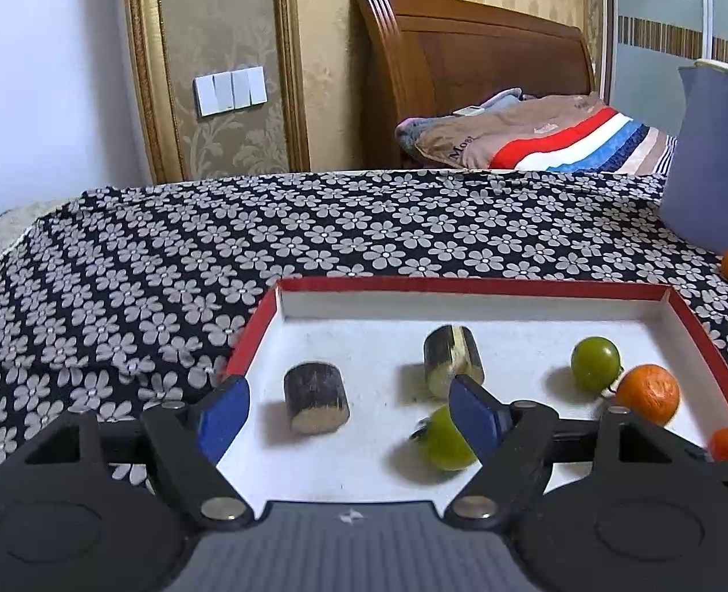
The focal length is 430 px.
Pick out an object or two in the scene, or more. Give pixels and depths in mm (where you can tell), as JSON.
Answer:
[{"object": "red-rimmed white tray", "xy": [475, 289], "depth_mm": 301}, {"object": "blue jug", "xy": [727, 173]}]

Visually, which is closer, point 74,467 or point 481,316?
point 74,467

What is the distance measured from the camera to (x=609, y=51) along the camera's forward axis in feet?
8.11

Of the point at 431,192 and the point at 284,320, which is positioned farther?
the point at 431,192

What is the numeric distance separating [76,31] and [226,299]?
792 millimetres

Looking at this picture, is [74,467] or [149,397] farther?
[149,397]

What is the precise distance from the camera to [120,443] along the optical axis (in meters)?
0.08

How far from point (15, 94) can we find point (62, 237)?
472 millimetres

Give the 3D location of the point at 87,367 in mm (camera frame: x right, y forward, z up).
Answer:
(-208, 273, -56)

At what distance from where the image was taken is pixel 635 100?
2.67 m

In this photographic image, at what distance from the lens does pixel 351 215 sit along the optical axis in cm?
47.6

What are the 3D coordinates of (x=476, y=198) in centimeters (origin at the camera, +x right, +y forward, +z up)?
(14.0, 51.2, 12.0)

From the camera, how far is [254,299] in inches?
13.79

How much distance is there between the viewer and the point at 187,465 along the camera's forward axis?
0.232 ft

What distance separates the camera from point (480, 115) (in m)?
1.23

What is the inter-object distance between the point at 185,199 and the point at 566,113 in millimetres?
1436

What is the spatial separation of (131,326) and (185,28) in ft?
2.43

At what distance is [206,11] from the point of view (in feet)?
2.42
